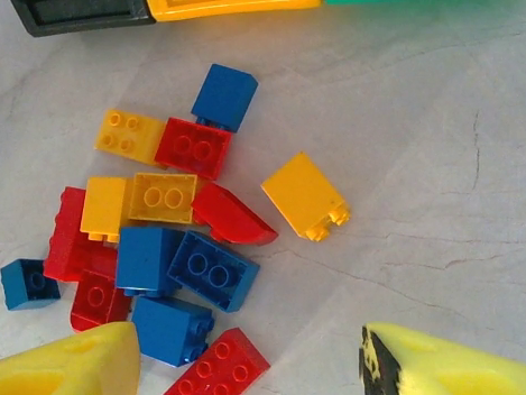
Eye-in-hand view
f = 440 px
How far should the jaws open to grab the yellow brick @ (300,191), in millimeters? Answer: 31mm
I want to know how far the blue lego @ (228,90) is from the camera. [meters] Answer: 0.296m
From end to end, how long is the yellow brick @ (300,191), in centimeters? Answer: 4.4cm
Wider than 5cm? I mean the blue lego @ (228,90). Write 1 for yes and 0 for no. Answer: 0
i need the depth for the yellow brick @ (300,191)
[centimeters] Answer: 24.8cm
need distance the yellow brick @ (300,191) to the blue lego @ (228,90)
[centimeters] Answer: 9.2cm
